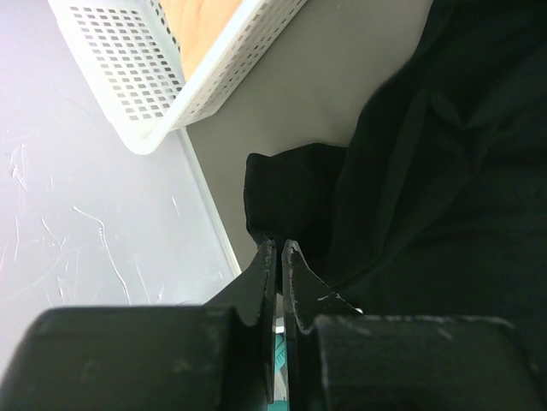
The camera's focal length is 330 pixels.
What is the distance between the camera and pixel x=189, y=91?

It's roughly 27.8 cm from the lens.

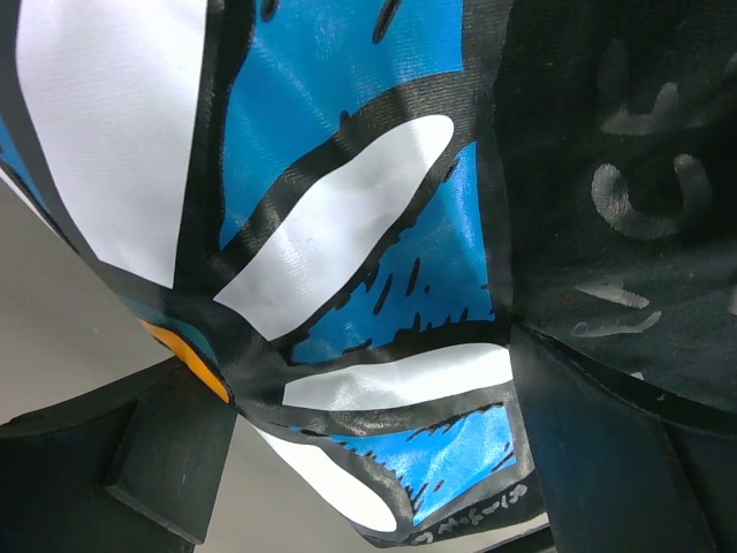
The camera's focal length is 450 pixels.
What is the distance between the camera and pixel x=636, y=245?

It's roughly 13.6 cm from the lens.

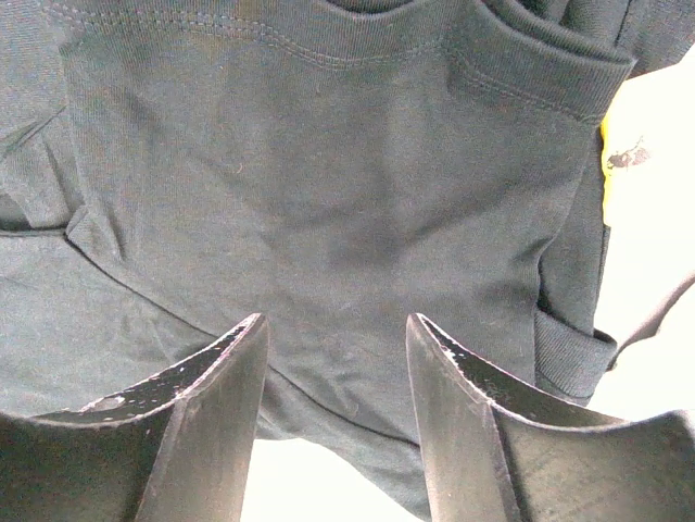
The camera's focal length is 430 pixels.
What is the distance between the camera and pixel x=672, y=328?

It's roughly 18.1 cm from the lens.

